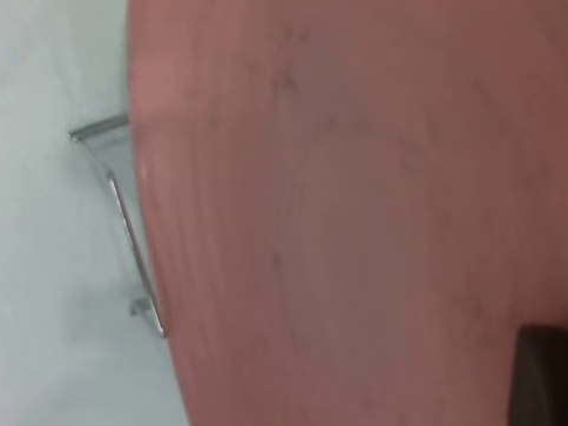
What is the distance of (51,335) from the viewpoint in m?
0.339

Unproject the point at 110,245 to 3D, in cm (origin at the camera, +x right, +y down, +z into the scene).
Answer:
(-8.2, 1.6, 34.4)

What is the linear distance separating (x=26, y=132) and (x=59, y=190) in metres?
0.030

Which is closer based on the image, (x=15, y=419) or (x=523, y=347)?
(x=523, y=347)

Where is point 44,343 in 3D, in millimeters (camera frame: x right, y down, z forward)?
(-111, 60, 338)

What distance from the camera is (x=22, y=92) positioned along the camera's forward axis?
32.7cm

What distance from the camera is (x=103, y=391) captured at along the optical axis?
1.142 feet

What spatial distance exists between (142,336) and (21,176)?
0.094m

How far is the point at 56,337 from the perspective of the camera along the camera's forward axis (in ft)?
1.114

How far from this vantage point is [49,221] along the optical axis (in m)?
0.335

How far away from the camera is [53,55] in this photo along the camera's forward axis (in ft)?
1.083

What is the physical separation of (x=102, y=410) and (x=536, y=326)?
271 mm

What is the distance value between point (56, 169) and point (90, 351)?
0.287ft

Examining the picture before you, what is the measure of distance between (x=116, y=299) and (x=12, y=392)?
6.1 cm

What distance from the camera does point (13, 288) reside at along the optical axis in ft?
1.089

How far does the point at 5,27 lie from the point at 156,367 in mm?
173

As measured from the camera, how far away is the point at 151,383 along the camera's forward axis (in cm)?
35.5

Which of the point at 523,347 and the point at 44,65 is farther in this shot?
the point at 44,65

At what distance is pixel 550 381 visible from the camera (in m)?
0.103

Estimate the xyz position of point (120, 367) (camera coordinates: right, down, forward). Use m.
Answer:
(-0.079, 0.075, 0.350)
